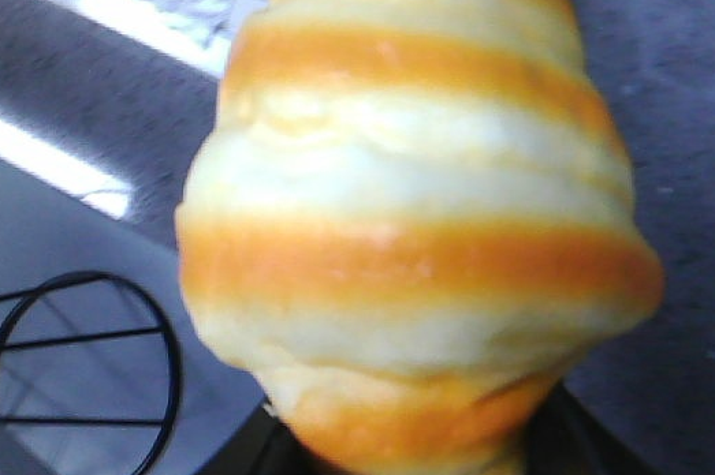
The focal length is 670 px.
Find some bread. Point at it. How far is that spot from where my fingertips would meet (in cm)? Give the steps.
Where the fingertips would meet: at (419, 434), depth ~ 11.7 cm
Bread: at (410, 242), depth ~ 7.5 cm
Forward = object depth - fingertip depth = 7.5 - 11.7 = -4.2 cm
Right of the fingertips ~ -0.2 cm
Down from the fingertips ~ -3.3 cm
Total distance = sqrt(forward**2 + right**2 + down**2) = sqrt((-4.2)**2 + (-0.2)**2 + (-3.3)**2) = 5.3 cm
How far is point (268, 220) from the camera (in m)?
0.08
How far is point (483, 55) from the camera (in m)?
0.08
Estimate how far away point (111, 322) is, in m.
1.24
